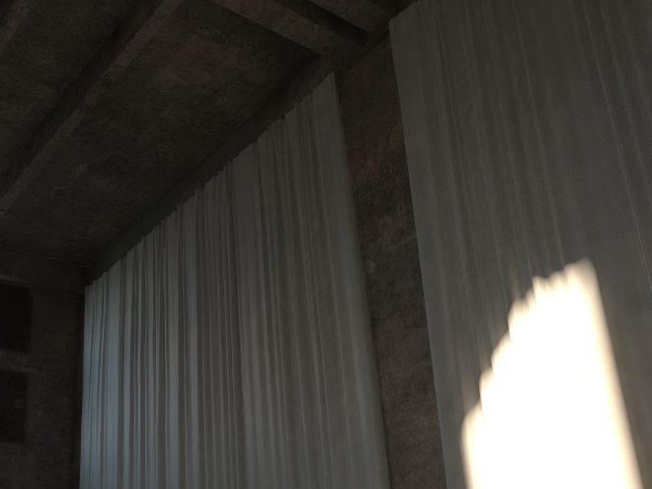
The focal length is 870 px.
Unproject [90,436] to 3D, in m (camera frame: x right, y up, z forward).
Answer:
(-4.20, -3.41, 15.24)

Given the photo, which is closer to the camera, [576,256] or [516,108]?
[576,256]

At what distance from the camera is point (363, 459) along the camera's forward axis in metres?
9.53

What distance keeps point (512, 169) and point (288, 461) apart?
4431 mm

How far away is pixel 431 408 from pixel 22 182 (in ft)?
26.5

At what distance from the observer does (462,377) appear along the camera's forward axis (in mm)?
8663

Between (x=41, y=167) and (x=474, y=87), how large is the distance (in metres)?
7.22

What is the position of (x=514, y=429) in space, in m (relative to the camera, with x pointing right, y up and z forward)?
(1.77, -1.73, 8.01)

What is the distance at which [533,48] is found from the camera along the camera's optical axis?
360 inches

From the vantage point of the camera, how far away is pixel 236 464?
446 inches

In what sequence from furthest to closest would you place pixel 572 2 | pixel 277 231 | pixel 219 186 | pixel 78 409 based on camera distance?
pixel 78 409, pixel 219 186, pixel 277 231, pixel 572 2

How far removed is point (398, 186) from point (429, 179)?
72cm

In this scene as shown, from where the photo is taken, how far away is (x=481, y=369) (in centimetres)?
845

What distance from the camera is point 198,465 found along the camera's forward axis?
12123 mm

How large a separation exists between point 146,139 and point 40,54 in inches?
91.7

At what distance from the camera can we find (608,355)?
7416 millimetres

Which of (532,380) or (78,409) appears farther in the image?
(78,409)

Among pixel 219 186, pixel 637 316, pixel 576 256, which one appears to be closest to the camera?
pixel 637 316

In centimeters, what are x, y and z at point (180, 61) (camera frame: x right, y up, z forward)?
(-205, 256, 1260)

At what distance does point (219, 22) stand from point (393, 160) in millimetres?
3215

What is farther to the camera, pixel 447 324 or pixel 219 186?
pixel 219 186

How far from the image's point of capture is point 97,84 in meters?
12.1

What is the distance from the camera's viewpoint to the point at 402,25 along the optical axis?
10999 mm
